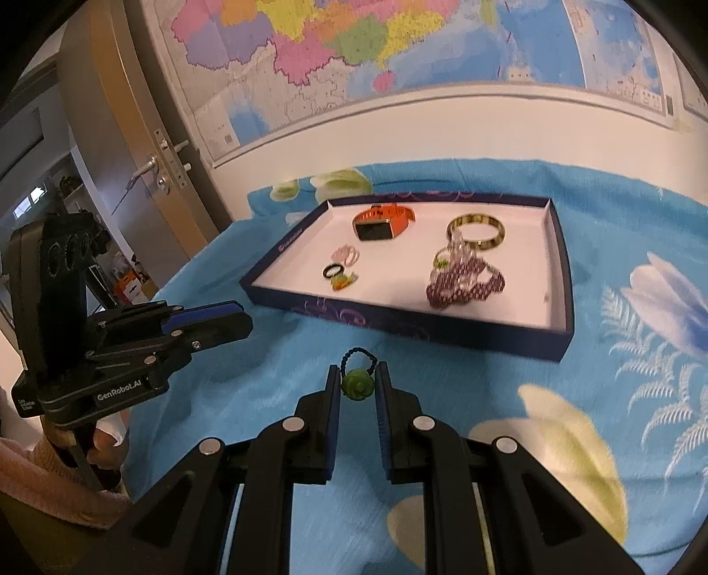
Input: Work out which of the surface at (222, 188) and the surface at (467, 159) is closer to the camera.
Output: the surface at (467, 159)
Input: From the viewpoint of this shot, is the surface at (269, 182) under 76 cm away? Return a boolean.
Output: true
Input: Find the depth of the surface at (390, 496). Roughly is fine.
Output: 12 cm
Input: Is the surface at (318, 505) in excess of 24 cm from the lens? Return a boolean.
Output: false
Input: I'd like the distance from the camera to the surface at (465, 281). Roughly is fine.
Output: 20 cm
Input: Quick one: depth of the surface at (405, 161)? Roughly is fine.
Output: 37 cm
Input: Give the 3D distance separating the surface at (405, 161) and the surface at (467, 159). Roughly is fine.
Output: 10 cm
